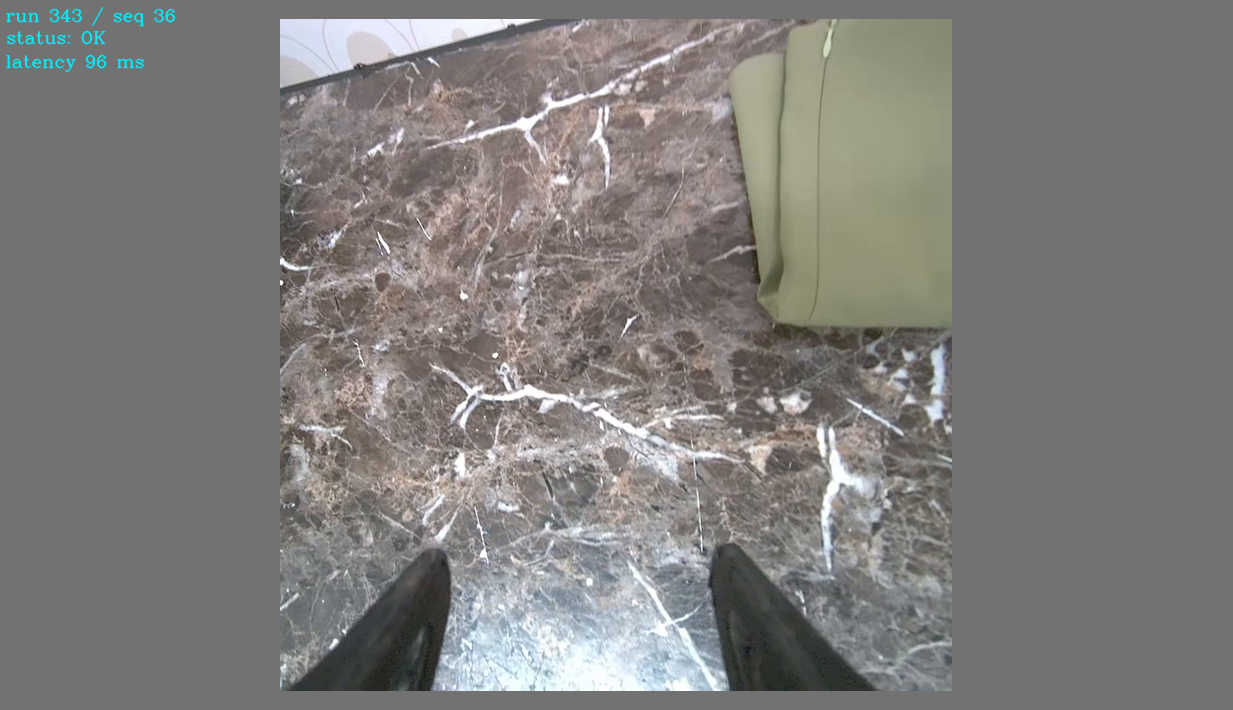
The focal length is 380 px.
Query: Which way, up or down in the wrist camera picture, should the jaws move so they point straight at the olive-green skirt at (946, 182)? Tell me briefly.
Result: Up from the camera's view.
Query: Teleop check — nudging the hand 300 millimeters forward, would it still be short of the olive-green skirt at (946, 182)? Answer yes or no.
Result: No
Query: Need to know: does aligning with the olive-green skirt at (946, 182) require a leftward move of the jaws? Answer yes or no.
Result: No
